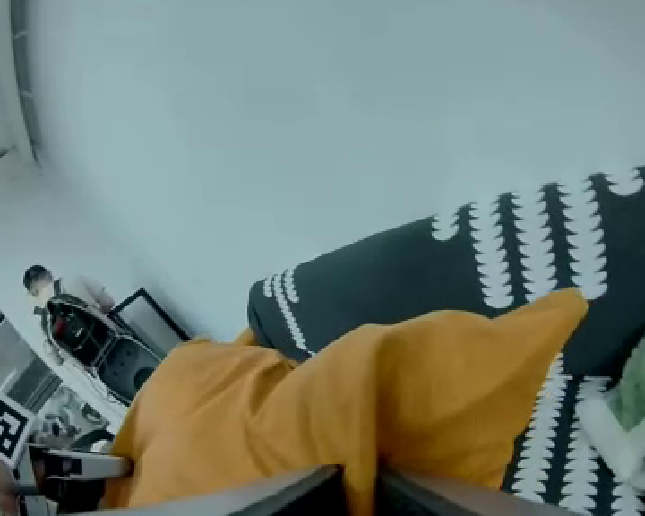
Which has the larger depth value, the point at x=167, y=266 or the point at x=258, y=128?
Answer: the point at x=167, y=266
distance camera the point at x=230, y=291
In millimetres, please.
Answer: about 1055 mm
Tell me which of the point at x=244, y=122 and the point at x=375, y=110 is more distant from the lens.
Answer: the point at x=244, y=122
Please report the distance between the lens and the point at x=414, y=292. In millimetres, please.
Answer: about 481 mm
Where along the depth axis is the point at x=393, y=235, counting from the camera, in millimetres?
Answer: about 509 mm
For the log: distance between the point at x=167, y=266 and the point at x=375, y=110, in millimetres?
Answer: about 1339 mm
